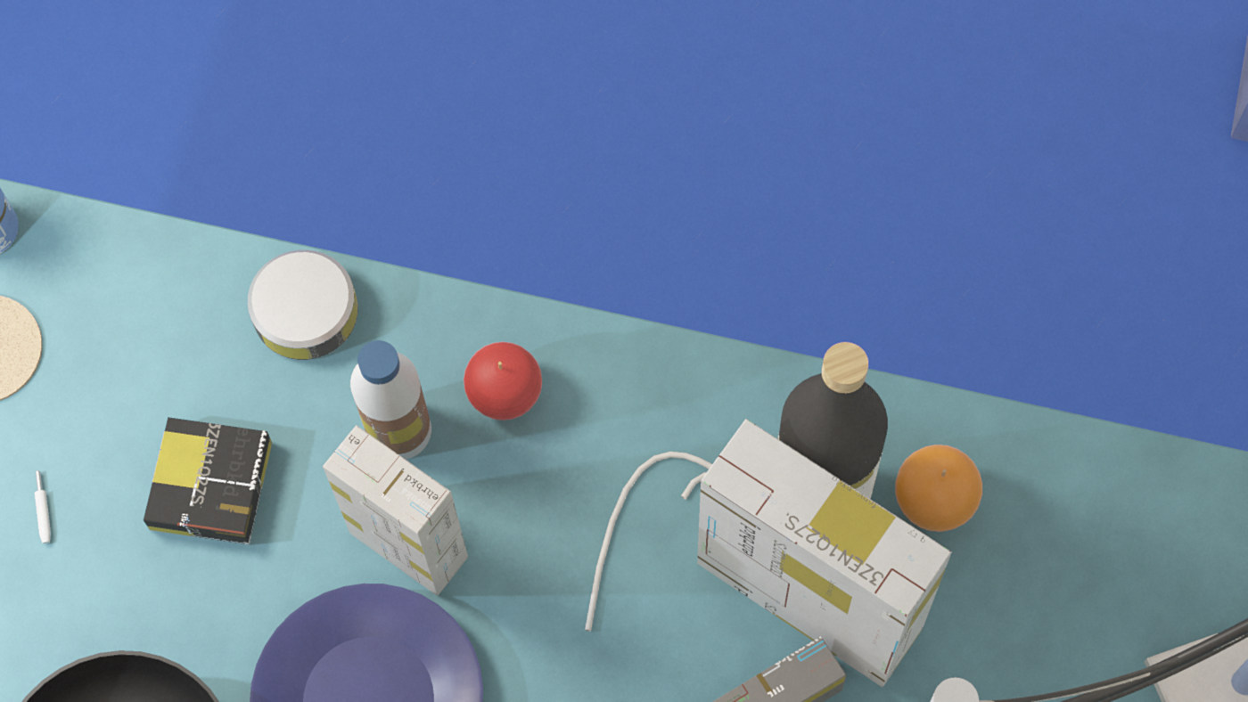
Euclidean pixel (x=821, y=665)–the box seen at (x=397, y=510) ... 34 centimetres
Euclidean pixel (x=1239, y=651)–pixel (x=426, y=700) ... 62 centimetres
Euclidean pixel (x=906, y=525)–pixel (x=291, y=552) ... 50 centimetres
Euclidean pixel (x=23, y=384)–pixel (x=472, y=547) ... 39 centimetres
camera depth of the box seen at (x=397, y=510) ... 172 centimetres
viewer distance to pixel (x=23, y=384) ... 193 centimetres
